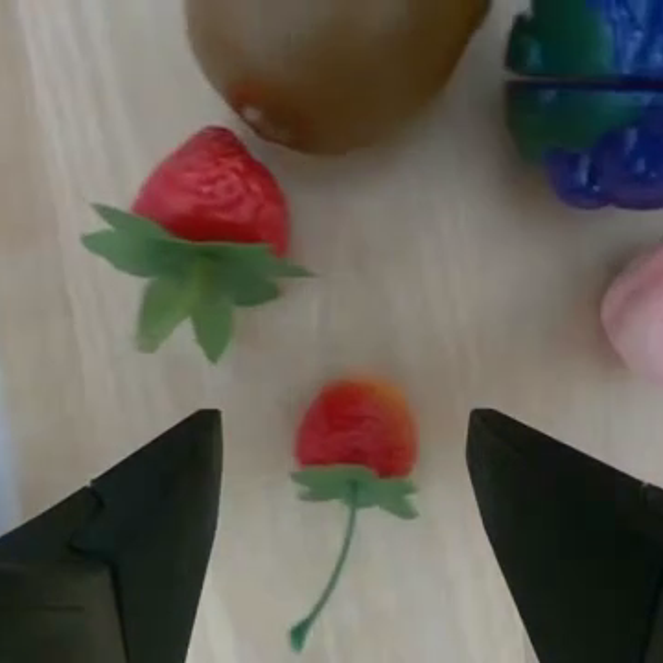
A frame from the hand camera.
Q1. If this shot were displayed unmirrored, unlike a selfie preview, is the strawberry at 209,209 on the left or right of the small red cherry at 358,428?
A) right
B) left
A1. B) left

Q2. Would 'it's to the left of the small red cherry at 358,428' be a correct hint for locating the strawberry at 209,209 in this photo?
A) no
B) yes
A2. B) yes

